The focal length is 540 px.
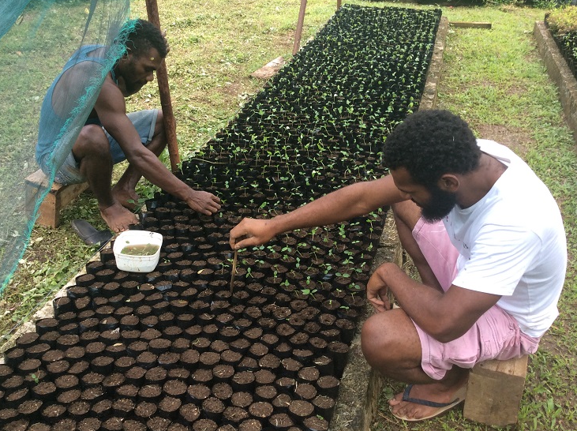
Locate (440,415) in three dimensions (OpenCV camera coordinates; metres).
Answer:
(0.74, 0.97, 2.63)

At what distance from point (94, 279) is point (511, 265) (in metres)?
2.12

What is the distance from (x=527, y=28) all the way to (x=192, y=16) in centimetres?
593

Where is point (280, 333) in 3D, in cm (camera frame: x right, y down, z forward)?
(-4, 57, 262)

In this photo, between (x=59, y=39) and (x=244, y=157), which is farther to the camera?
(x=244, y=157)

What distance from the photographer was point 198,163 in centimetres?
413

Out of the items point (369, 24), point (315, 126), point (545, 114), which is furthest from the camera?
point (369, 24)

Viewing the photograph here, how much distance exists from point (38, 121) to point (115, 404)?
1.31 m

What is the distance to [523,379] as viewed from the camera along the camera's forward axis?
2358 mm

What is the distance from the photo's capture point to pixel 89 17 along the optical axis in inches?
106

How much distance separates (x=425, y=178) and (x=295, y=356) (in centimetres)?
104

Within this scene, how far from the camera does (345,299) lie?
2849mm

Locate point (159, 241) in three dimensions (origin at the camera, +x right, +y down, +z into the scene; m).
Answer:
(-0.75, 0.15, 3.17)

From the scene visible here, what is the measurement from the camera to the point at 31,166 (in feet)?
8.10

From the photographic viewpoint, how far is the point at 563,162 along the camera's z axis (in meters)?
5.04

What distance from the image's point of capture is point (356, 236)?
339cm

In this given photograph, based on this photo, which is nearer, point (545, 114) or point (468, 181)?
point (468, 181)

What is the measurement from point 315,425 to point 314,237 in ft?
4.59

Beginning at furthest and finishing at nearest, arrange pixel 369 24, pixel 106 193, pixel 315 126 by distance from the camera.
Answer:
pixel 369 24, pixel 315 126, pixel 106 193

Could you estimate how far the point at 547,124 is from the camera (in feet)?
19.2

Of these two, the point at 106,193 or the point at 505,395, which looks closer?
the point at 505,395

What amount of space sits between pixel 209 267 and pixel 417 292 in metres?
1.31

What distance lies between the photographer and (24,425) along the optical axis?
7.06ft
